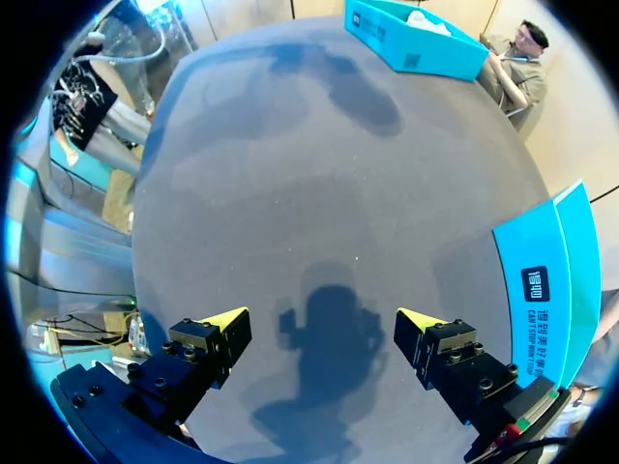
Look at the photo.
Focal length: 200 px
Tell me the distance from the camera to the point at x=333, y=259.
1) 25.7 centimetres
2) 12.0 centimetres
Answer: 1
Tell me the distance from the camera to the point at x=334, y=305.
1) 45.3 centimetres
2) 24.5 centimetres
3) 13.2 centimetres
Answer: 2
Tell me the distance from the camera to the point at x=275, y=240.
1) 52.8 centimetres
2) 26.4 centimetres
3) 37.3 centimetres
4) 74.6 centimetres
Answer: 2
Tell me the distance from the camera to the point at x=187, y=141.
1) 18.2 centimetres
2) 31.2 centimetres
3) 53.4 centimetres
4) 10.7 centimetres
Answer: 2
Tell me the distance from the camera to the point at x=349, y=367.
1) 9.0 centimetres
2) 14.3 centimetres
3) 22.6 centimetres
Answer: 3
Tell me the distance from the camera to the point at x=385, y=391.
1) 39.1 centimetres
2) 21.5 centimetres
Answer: 2
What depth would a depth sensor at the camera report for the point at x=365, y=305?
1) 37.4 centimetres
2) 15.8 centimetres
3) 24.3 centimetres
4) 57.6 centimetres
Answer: 3
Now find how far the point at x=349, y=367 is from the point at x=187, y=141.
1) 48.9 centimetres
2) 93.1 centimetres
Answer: 1
